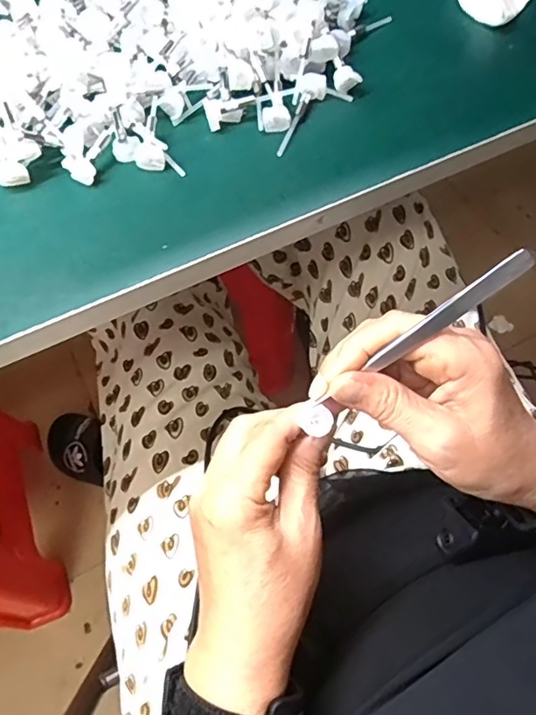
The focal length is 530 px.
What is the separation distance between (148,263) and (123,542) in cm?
24.5

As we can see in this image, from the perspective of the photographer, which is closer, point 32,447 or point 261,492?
point 261,492

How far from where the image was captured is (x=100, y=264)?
1.017 feet

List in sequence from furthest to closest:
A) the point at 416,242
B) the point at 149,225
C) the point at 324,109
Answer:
the point at 416,242 → the point at 324,109 → the point at 149,225

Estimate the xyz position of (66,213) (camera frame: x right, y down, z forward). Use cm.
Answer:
(-12.4, -8.9, 33.0)

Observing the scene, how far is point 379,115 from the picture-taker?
14.72 inches

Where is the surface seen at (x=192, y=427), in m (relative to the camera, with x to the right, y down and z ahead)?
(-0.066, 0.062, 0.474)

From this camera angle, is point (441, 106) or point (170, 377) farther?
point (170, 377)

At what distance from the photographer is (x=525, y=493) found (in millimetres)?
267

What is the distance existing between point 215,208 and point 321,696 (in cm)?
29.0

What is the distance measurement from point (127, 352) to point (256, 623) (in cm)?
35.4

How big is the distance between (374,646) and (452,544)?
7.4 centimetres

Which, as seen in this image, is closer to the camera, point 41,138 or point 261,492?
point 261,492

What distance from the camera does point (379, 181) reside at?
0.345 meters

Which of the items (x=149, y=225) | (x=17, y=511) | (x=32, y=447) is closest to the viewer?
(x=149, y=225)

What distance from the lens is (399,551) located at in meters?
0.346

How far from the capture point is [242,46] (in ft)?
1.199

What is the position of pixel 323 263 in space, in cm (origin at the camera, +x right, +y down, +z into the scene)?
(5.6, -9.4, 52.8)

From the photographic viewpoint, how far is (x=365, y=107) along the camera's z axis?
37.6 cm

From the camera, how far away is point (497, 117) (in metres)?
0.369

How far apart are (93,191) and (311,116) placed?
0.160 meters

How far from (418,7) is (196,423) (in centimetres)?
39.5

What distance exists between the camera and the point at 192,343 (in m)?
0.527
